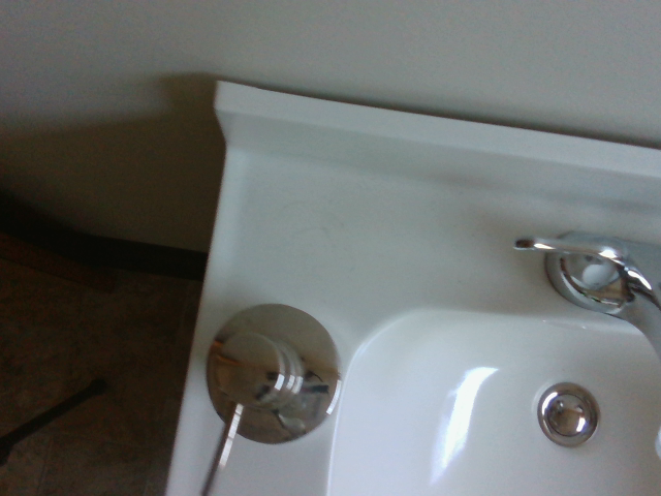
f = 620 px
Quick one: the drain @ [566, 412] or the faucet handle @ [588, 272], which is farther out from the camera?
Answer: the drain
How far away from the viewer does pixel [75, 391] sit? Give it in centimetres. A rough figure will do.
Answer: about 128 cm
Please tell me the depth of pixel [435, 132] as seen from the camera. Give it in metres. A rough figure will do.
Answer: about 0.41 m
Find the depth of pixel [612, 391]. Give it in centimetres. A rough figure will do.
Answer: about 55 cm
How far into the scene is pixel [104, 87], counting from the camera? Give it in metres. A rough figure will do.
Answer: about 0.48 m
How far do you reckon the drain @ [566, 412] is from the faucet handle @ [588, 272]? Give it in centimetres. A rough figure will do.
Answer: about 17 cm
